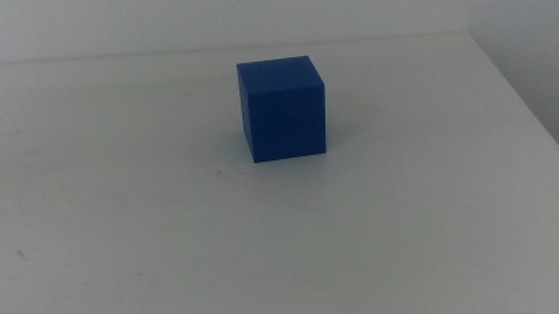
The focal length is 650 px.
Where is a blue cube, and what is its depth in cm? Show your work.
Pixel: (283, 108)
Edge pixels: (277, 58), (290, 158)
Size in pixels = √((290 − 277)² + (158 − 58)²) = 101 px
True size ≈ 7.0 cm
Distance from the camera = focal length × true size ÷ size in pixels = 650 × 7.0 ÷ 101 = 45.0 cm
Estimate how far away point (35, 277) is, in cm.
35.9
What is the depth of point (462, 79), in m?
0.54
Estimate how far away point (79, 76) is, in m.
0.58
